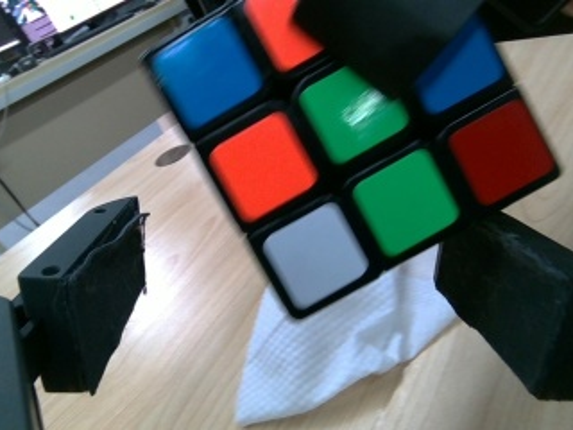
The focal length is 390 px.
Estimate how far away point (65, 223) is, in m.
0.454
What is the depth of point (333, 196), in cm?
6.0
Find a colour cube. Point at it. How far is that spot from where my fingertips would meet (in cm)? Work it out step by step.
Where the fingertips would meet: pixel (284, 221), depth ≈ 11.2 cm
Colour cube: pixel (355, 174), depth ≈ 6.0 cm
Forward = object depth − fingertip depth = 6.0 − 11.2 = -5.2 cm
Right of the fingertips ≈ 0.6 cm
Down from the fingertips ≈ -0.8 cm
Straight-line distance = √(forward² + right² + down²) = √((-5.2)² + 0.6² + (-0.8)²) = 5.3 cm
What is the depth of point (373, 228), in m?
0.061
